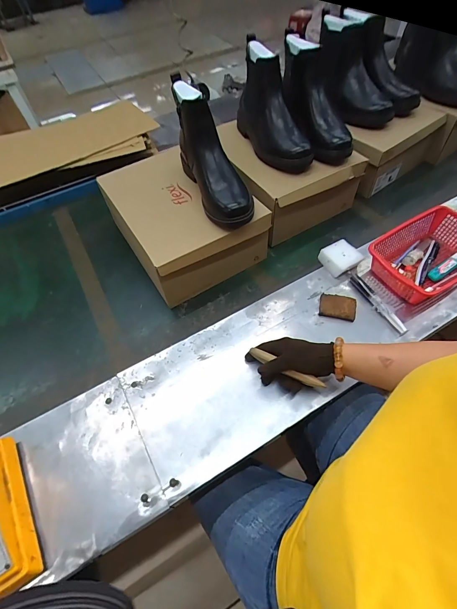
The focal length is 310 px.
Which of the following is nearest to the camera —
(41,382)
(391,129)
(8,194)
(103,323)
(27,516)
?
(27,516)

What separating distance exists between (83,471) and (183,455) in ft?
0.51

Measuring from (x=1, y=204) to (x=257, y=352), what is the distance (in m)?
0.85

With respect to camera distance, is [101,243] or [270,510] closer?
[270,510]

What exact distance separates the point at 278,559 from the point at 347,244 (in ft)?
1.82

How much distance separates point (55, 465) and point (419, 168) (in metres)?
1.08

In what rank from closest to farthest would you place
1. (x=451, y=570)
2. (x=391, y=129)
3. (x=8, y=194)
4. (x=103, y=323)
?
(x=451, y=570) < (x=103, y=323) < (x=391, y=129) < (x=8, y=194)

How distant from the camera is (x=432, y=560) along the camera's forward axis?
173mm

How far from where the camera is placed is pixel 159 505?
451mm

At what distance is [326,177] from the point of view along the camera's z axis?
2.185 ft

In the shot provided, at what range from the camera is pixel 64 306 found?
2.229 feet

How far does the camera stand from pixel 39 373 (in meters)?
0.60

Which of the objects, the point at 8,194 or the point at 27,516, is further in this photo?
the point at 8,194

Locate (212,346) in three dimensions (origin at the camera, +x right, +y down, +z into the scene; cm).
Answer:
(-3.0, 7.7, 58.1)

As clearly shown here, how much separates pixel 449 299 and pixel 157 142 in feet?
3.07

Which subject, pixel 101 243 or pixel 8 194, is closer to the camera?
pixel 101 243

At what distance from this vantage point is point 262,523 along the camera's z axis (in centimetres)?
46.9

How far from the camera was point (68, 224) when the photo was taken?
0.83 meters

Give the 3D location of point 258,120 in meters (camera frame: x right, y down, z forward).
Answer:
(0.068, -0.418, 0.709)

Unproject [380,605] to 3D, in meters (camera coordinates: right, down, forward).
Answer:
(0.082, 0.163, 0.170)

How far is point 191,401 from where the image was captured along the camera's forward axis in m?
0.53

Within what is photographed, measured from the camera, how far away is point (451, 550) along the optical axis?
17.0 centimetres

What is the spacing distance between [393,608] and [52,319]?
695 mm
